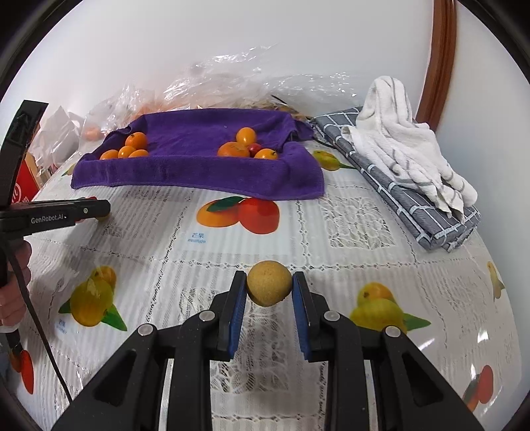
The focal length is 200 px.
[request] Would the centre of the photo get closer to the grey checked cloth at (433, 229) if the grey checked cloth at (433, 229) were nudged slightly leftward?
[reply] yes
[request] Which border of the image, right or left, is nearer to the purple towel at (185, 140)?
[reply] left
